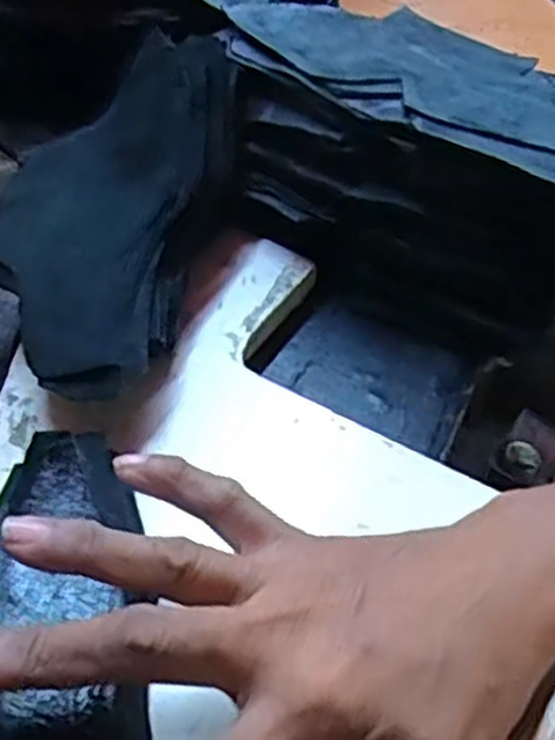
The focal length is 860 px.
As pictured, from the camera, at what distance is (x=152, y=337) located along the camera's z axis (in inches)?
13.80

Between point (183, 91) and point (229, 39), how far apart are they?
5.8 centimetres

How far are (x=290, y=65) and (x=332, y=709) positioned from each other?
285 mm

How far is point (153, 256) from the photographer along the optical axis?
0.365 metres

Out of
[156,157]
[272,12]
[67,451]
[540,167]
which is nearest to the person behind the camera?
[67,451]

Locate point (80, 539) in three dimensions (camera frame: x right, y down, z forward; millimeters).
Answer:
(-56, 48, 251)

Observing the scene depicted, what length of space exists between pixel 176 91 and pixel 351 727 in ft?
0.898

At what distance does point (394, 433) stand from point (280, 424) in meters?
0.058

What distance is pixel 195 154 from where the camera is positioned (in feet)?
1.261

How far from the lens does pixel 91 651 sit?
0.234m

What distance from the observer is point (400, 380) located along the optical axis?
41.2 centimetres

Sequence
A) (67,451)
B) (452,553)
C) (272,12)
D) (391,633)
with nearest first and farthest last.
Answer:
1. (391,633)
2. (452,553)
3. (67,451)
4. (272,12)

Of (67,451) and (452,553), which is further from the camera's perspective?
(67,451)

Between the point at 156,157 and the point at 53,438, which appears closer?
the point at 53,438

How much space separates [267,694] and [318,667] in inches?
0.65

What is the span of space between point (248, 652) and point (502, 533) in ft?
0.292

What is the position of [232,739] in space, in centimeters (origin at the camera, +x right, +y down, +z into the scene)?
(-1.2, 9.8, 23.5)

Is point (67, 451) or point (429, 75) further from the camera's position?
point (429, 75)

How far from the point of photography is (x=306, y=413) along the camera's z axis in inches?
14.51

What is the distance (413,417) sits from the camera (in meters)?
0.396

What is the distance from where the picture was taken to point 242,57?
0.410 meters

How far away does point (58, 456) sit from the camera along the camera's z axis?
30.6cm

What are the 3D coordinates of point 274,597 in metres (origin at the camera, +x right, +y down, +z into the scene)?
(-0.001, 0.067, 0.259)
